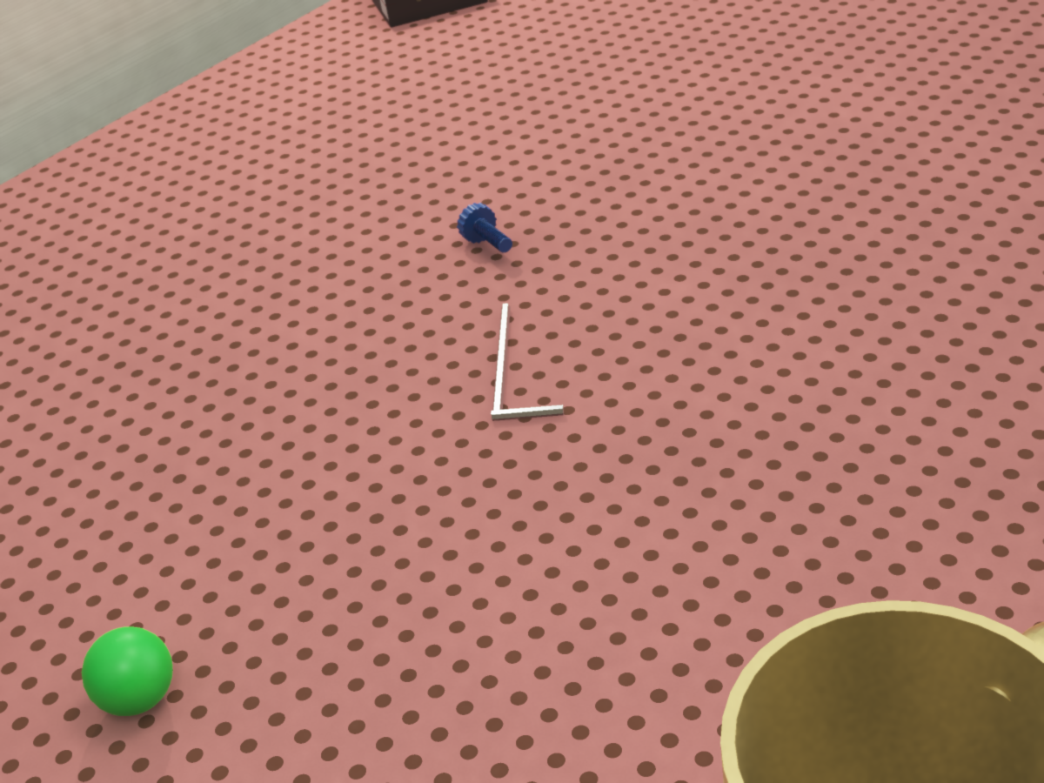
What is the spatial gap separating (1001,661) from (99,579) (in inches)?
13.57

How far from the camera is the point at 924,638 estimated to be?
1.042 ft

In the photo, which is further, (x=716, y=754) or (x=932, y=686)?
(x=716, y=754)

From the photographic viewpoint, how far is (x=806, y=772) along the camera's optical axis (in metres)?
0.34

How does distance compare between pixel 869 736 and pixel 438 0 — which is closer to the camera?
pixel 869 736

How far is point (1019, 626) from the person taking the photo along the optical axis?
17.65 inches

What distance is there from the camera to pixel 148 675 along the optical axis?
1.494ft

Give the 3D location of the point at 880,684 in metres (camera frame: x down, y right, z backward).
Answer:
(0.070, 0.086, -0.330)

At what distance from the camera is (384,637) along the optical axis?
48.3cm

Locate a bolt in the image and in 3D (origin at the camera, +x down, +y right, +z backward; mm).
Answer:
(482, 227), at (-79, -19, -666)

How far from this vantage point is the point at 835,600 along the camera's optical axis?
46.8cm

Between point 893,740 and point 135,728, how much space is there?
0.838 ft

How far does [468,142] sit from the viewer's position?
0.76 meters

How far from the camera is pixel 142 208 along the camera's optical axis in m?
0.76

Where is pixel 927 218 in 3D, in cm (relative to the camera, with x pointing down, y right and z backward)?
(-8.0, 18.9, -64.2)

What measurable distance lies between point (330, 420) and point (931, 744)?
0.31m

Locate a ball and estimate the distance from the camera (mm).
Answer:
[127, 671], 452 mm

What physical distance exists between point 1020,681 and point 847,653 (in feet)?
0.12
